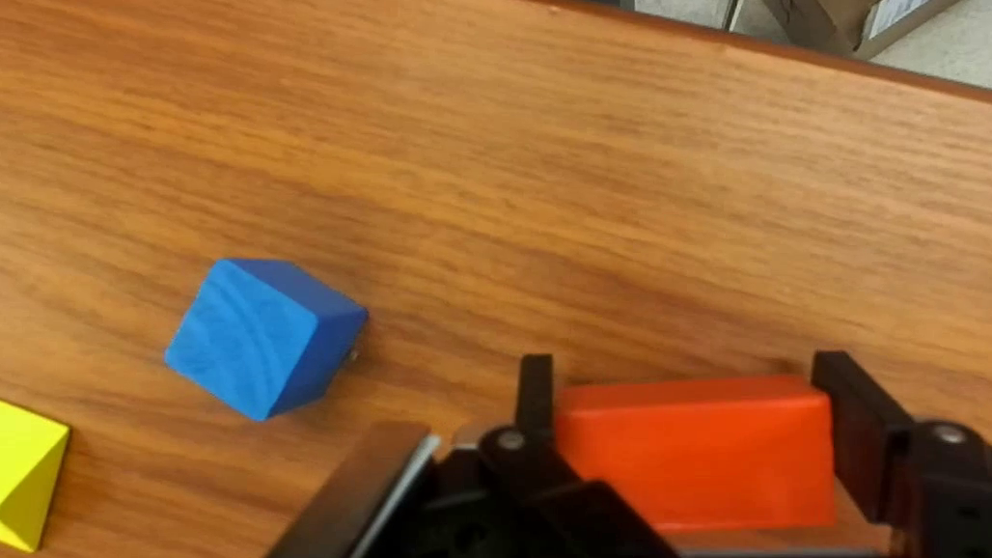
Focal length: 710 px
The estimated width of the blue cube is 1.6 inches.
